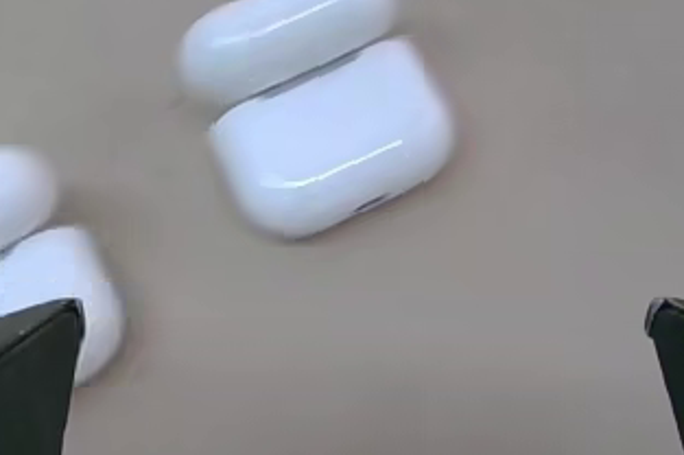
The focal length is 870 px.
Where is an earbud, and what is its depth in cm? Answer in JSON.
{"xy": [335, 127], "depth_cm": 18.3}
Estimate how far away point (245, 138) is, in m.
0.185
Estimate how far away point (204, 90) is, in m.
0.187
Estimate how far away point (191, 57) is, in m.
0.185
